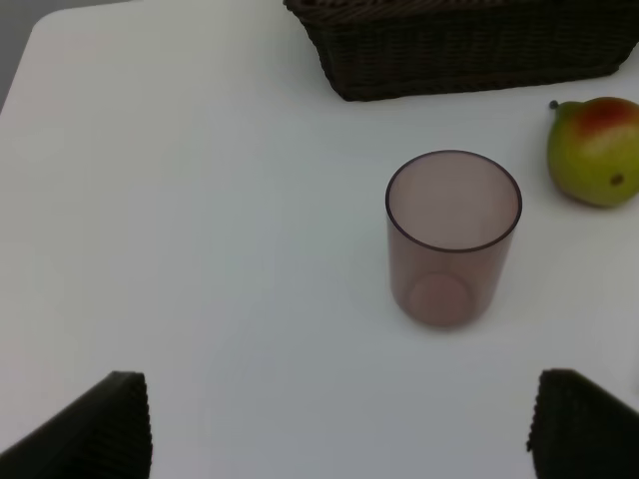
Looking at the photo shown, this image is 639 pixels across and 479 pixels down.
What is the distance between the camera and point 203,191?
43.7cm

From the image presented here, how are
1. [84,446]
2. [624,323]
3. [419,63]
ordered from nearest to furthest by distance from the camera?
[84,446] < [624,323] < [419,63]

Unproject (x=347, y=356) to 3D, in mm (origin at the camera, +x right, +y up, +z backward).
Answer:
(13, -66, -351)

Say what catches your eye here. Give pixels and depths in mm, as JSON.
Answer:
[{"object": "cup", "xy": [454, 240], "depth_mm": 340}]

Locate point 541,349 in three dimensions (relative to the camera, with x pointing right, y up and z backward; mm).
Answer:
(121, -59, -340)

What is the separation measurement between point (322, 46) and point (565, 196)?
0.189 meters

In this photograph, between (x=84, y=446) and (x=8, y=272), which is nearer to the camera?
(x=84, y=446)

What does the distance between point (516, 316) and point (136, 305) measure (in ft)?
0.764

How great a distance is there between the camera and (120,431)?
0.351 feet

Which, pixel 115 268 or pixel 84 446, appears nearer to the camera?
pixel 84 446

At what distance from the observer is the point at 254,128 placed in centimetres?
47.0

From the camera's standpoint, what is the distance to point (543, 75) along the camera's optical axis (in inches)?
17.36

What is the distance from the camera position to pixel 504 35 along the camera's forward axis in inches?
15.83

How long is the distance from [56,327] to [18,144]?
0.567 ft

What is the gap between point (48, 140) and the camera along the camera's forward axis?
1.551ft

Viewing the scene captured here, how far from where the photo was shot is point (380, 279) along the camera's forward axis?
1.245 feet

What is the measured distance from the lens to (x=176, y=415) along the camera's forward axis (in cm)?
34.1

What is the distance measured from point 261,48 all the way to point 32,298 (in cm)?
27.8
